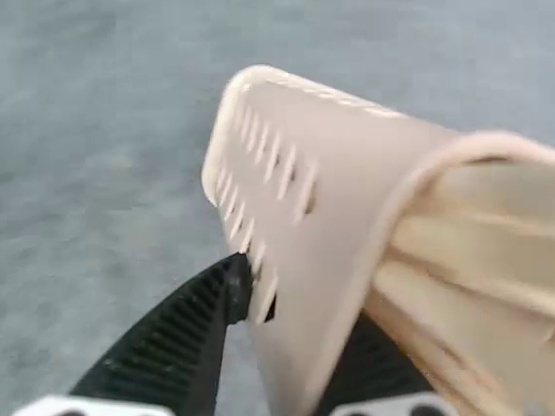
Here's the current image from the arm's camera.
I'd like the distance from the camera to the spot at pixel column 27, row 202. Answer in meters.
0.231m
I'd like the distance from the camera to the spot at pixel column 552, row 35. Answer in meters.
0.364m
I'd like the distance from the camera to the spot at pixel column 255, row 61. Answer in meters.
0.283m
